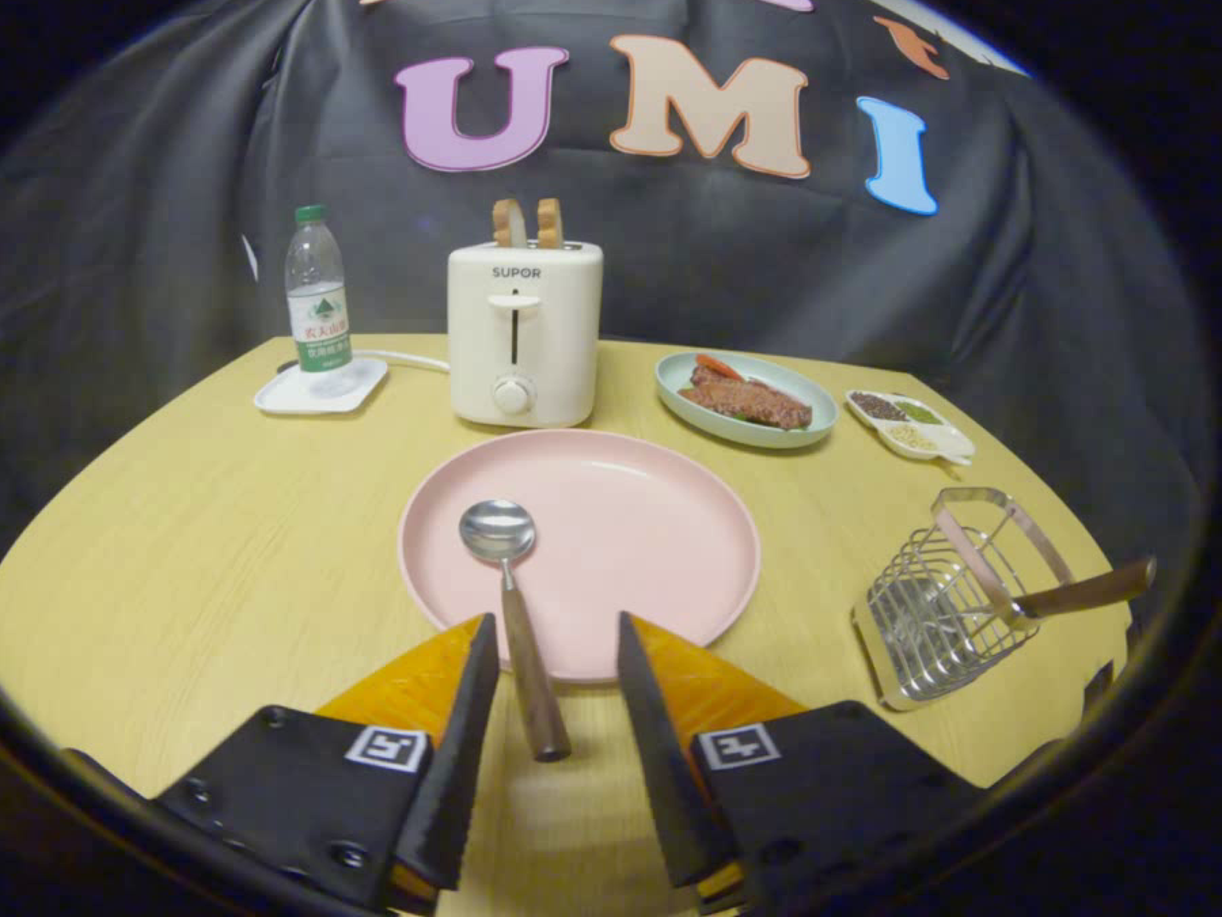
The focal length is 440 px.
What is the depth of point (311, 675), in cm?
16.3
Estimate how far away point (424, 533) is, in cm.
24.1
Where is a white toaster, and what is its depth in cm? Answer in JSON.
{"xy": [520, 290], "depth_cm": 31.2}
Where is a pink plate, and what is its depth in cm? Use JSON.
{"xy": [646, 534], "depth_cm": 27.3}
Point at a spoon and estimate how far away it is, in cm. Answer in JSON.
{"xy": [496, 525], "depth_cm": 25.9}
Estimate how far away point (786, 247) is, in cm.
63.5
